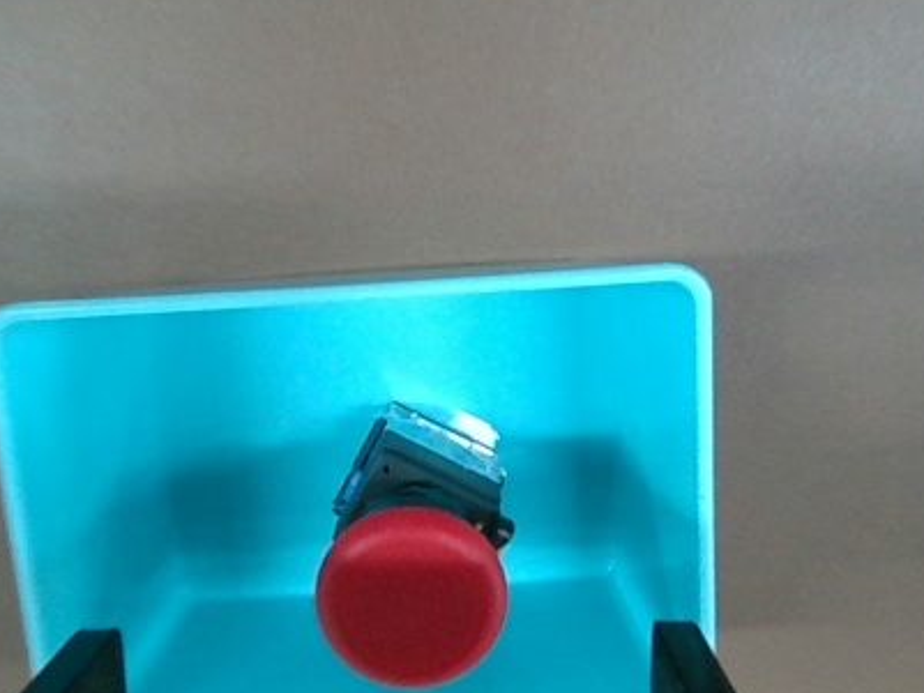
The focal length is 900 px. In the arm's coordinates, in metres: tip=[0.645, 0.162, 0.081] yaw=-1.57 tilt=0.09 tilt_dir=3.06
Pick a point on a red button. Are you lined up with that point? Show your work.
Red button: pixel (413, 592)
Where the gripper would land: (396, 622)
Offset right in the image ≈ 0.003 m
Offset up in the image ≈ 0.007 m
Image right, in the arm's axes = (cos(yaw), sin(yaw)) = (cos(-1.57), sin(-1.57)) = (0.001, -1.000)
Image up, in the arm's axes = (-sin(yaw), cos(yaw)) = (1.000, 0.001)
Move = offset right · image right + offset up · image up = 0.003 · (0.001, -1.000) + 0.007 · (1.000, 0.001) = (0.007, -0.003) m
Goal = tip + move = (0.645, 0.162) + (0.007, -0.003) = (0.652, 0.159) m
Length of the move = √(0.007² + (-0.003)²) = 0.008 m
Lined up (within 0.02 m)? 0.008 < 0.02, so yes
